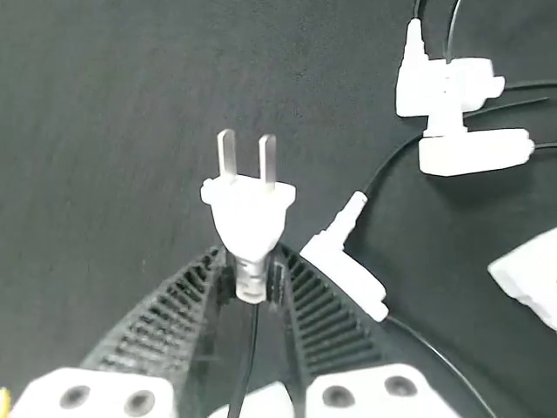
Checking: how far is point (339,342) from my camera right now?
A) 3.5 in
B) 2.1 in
A)
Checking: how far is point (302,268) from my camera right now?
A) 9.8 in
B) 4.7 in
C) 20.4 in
B)
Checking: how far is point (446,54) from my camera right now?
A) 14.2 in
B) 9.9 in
B)
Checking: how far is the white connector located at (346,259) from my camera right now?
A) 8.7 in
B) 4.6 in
A)
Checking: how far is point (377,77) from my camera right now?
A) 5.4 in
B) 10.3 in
B)
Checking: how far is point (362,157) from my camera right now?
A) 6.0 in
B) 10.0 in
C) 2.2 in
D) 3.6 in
B)
